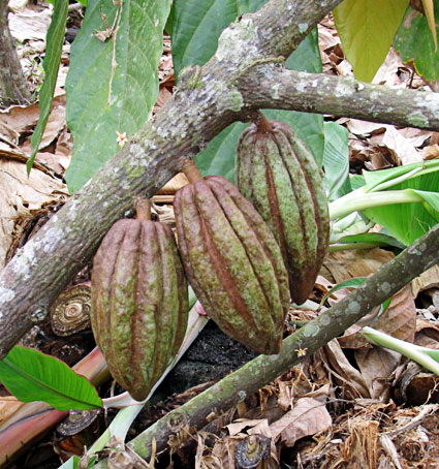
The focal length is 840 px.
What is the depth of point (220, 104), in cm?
64.0
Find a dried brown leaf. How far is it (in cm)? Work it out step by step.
Location: (302, 421)
Edge pixels: (273, 436), (325, 408)
Size in pixels = √((325 - 273)² + (436 - 408)²) = 59 px
Real size ≈ 6.6 cm
Distance from the camera = focal length · real size / size in pixels = 840 · 6.6 / 59 = 94.0 cm
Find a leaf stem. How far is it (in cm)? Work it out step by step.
Location: (370, 201)
Edge pixels: (330, 208), (419, 195)
Size in pixels = √((419 - 330)² + (208 - 195)²) = 90 px
Real size ≈ 11.2 cm
Distance from the camera = focal length · real size / size in pixels = 840 · 11.2 / 90 = 104.5 cm
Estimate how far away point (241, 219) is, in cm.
62.9
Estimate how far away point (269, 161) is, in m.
0.660
